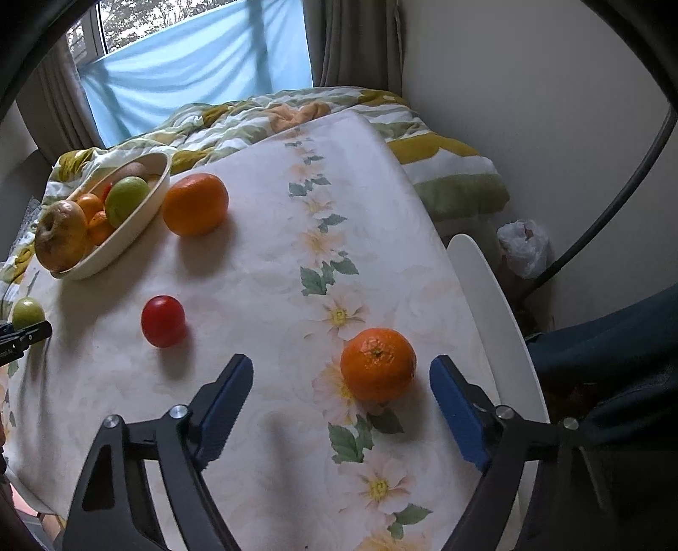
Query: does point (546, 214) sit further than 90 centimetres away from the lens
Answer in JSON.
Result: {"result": false}
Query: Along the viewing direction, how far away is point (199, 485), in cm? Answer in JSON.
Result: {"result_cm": 4.0}
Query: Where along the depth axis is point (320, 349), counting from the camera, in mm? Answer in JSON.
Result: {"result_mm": 142}
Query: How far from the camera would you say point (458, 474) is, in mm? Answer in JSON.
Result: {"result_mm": 96}
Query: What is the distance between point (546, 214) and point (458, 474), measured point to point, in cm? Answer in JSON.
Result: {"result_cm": 64.1}
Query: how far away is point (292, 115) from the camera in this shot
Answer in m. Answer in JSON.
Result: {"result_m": 0.681}
